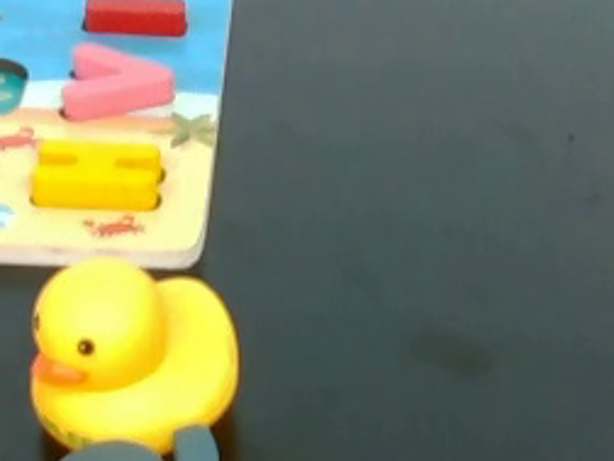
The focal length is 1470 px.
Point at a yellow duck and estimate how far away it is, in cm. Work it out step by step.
Location: (135, 352)
Opposite edges: (37, 356), (237, 356)
Apparent size = 237 − 37 = 200 px
Real size ≈ 4.3 cm
Depth = focal length × real size ÷ apparent size = 1470 × 4.3 ÷ 200 = 31.6 cm
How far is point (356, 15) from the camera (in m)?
0.461
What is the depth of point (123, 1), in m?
0.434
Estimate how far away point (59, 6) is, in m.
0.438
